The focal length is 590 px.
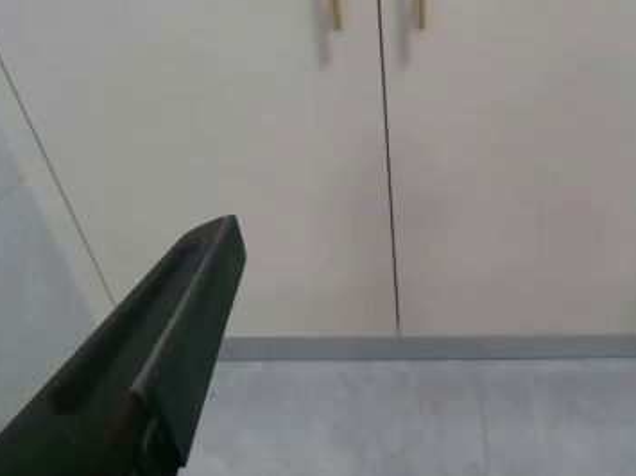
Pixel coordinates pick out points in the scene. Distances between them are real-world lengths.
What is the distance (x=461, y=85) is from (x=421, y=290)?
30.2cm

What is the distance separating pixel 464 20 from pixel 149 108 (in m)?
0.345

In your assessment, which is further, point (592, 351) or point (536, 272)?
point (592, 351)

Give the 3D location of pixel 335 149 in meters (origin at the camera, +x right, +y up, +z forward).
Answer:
(0.022, 0.100, 0.669)

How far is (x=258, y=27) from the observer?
1.953 feet

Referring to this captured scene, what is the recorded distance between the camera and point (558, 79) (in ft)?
1.911

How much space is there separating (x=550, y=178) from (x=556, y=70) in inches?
5.18

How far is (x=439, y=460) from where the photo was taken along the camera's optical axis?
808 mm

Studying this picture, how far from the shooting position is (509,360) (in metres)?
0.909

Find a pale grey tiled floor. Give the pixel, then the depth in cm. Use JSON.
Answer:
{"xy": [439, 448], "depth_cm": 82.2}

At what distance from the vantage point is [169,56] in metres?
0.627

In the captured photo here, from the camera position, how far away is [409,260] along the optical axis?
0.760 m

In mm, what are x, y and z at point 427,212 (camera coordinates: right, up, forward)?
(134, 33, 709)

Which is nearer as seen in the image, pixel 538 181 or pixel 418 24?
pixel 418 24

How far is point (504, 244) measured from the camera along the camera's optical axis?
2.373 feet

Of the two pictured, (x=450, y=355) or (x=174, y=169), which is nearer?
(x=174, y=169)

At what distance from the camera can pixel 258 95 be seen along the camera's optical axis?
0.640m

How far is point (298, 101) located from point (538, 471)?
591mm
